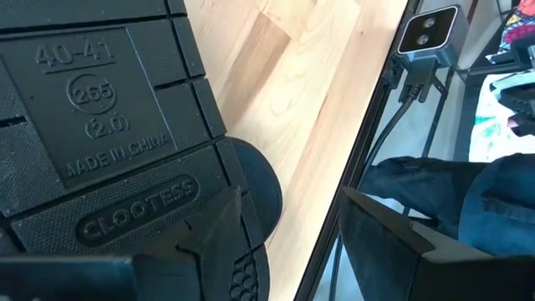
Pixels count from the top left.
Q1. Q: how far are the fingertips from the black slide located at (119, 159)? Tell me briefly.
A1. 68 mm away.

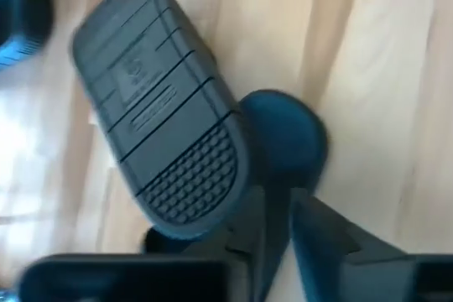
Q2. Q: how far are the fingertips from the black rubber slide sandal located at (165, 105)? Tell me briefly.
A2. 104 mm away.

